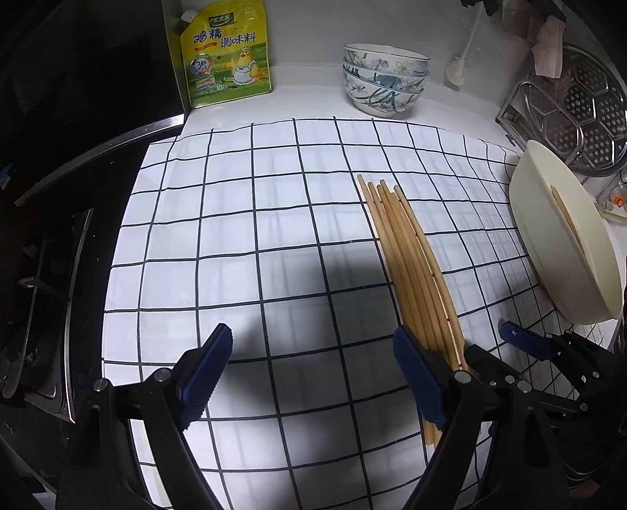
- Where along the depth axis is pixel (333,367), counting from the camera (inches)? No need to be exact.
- ~6 in
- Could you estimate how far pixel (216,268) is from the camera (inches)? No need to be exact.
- ~7 in
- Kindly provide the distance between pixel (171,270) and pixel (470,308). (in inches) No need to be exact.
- ~10 in
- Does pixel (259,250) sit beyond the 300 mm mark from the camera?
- No
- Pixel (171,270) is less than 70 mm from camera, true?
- No
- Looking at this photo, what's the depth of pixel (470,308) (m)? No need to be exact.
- ~0.17 m
